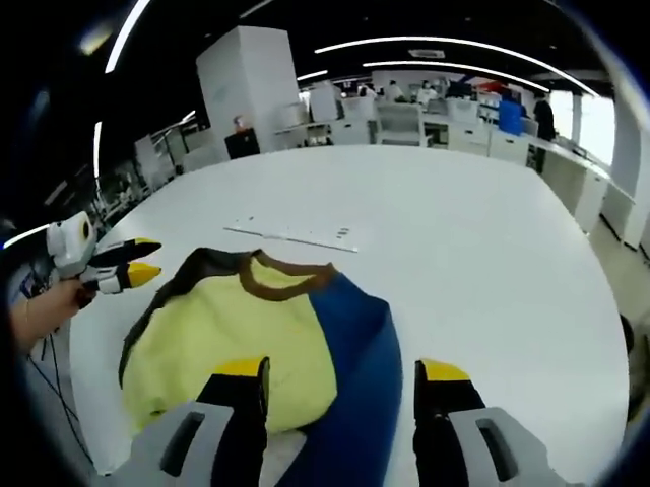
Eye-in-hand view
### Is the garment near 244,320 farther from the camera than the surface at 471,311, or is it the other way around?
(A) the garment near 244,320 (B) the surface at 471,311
A

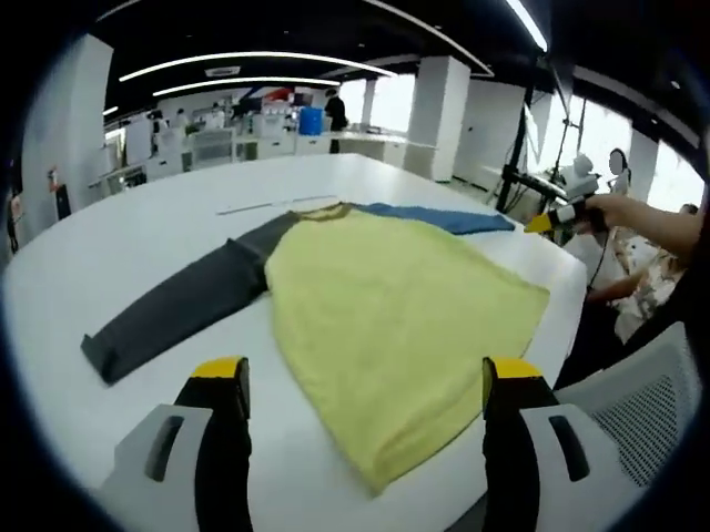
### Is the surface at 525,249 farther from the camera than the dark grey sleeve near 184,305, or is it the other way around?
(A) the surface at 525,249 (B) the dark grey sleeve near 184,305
A

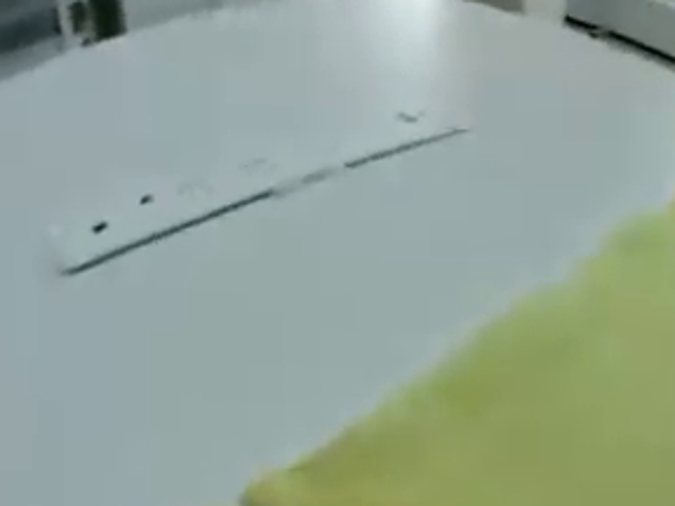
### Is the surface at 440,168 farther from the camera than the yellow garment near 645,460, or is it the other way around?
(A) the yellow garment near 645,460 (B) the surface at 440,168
B

